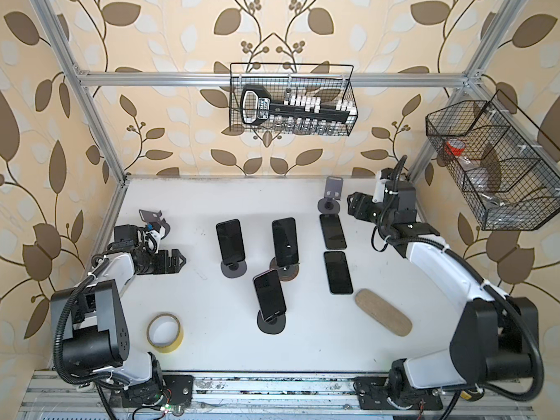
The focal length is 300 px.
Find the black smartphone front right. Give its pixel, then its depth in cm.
(333, 232), 105.8 cm
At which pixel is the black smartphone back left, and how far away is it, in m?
(232, 242), 0.911 m
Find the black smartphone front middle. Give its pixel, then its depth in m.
(269, 291), 0.789 m
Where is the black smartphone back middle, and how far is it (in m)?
(283, 229), 0.880 m
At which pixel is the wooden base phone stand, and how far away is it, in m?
(288, 273), 0.964 m
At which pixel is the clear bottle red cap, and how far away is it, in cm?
(469, 168), 70.8 cm
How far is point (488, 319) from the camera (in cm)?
42.9
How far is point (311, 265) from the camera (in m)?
0.97
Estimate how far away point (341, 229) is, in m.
1.06
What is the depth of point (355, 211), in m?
0.80
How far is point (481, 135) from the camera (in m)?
0.85
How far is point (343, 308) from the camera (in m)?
0.90
